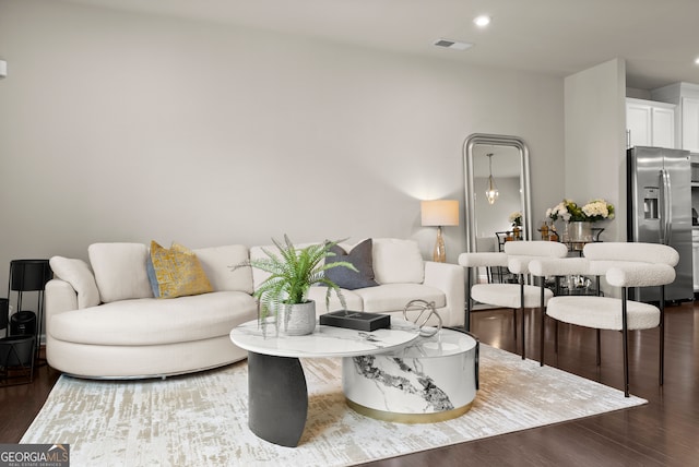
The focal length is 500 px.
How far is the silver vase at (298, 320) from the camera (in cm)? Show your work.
Edges: (278, 321), (317, 321)
True size ≈ 18.5 cm
Size in pixels = 317 - 278 = 39 px
Depth = focal length * true size / size in pixels = 500 * 18.5 / 39 = 237.2 cm
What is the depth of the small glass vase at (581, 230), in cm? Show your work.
Edges: (567, 231), (591, 231)
True size ≈ 28.1 cm
Size in pixels = 591 - 567 = 24 px
Depth = focal length * true size / size in pixels = 500 * 28.1 / 24 = 585.4 cm
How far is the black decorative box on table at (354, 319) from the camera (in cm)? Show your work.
Edges: (319, 317), (390, 325)
True size ≈ 37.6 cm
Size in pixels = sqrt((390 - 319)^2 + (325 - 317)^2) = 71 px
Depth = focal length * true size / size in pixels = 500 * 37.6 / 71 = 264.8 cm
